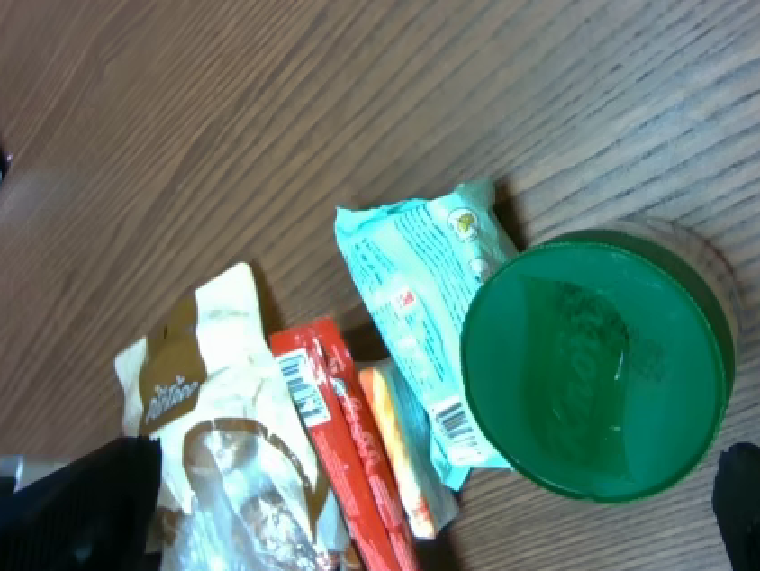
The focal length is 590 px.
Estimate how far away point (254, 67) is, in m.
0.29
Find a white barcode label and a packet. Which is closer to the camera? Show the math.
White barcode label: at (294, 364), depth ≈ 24.8 cm
Packet: at (251, 526), depth ≈ 29.7 cm
Compare the depths: 24.8 < 29.7
Closer to the camera: white barcode label
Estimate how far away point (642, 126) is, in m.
0.21
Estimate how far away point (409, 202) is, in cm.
22.6
